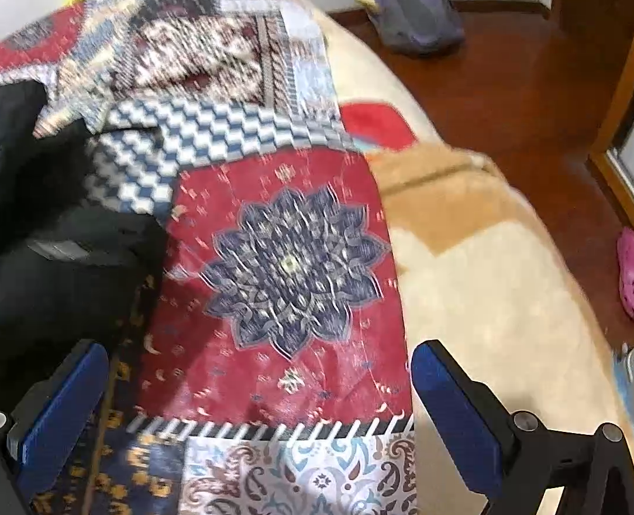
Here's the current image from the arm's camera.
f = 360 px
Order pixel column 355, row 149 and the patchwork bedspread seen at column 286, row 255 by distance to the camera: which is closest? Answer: patchwork bedspread seen at column 286, row 255
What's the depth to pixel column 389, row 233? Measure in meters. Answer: 0.245
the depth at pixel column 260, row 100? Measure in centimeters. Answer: 39.5
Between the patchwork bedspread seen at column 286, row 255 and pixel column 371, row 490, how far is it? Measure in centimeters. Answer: 15.8
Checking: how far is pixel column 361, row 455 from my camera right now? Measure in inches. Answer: 7.0
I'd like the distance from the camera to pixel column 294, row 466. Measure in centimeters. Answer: 17.2
